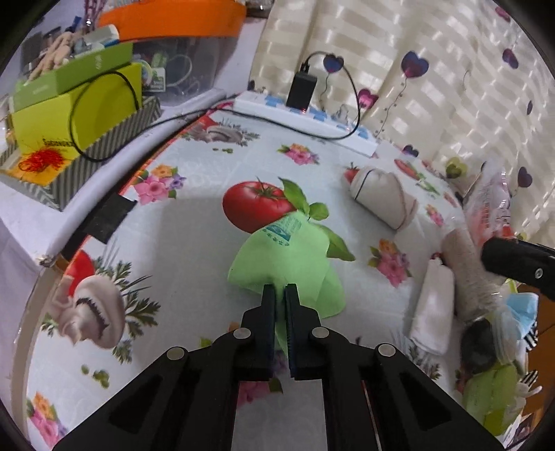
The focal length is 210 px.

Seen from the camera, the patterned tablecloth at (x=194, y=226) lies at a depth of 163 mm.
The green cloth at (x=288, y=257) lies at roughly 135 mm from the camera.
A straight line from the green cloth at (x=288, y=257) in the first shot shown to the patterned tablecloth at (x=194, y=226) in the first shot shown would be 82 mm long.
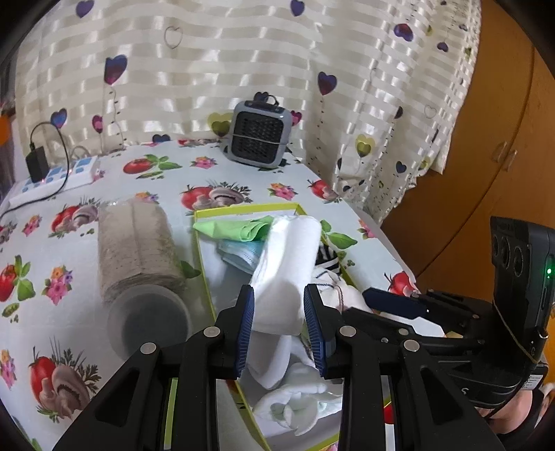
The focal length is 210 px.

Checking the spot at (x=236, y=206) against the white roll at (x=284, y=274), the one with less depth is the white roll at (x=284, y=274).
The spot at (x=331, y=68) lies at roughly 398 mm from the camera.
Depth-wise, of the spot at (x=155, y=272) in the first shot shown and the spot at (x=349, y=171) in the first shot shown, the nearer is the spot at (x=155, y=272) in the first shot shown.
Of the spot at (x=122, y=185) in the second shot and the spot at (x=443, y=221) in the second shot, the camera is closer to the spot at (x=122, y=185) in the second shot.
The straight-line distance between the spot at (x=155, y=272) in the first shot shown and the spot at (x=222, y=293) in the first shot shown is 52 mm.
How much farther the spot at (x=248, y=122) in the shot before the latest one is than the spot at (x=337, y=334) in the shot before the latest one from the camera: 224 mm.
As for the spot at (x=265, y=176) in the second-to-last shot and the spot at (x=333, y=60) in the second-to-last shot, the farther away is the spot at (x=333, y=60) in the second-to-last shot.
